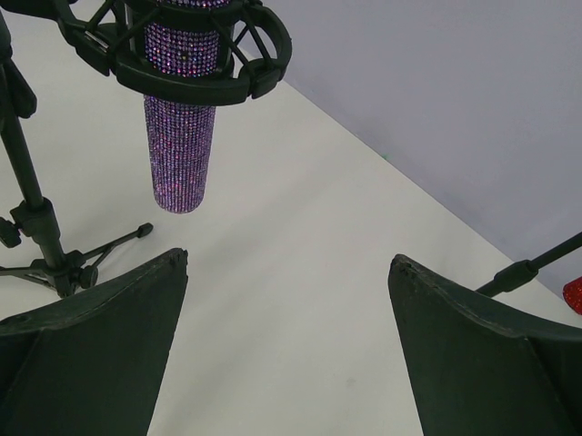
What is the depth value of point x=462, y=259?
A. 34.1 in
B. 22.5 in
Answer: B. 22.5 in
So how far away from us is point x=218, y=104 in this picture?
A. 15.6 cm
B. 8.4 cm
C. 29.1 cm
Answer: A. 15.6 cm
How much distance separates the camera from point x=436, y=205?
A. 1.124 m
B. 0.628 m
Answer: B. 0.628 m
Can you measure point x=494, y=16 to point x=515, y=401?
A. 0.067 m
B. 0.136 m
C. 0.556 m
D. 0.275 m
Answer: C. 0.556 m
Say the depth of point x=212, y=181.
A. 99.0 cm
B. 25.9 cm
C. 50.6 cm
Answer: C. 50.6 cm
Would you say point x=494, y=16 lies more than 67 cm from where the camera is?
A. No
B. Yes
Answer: A. No
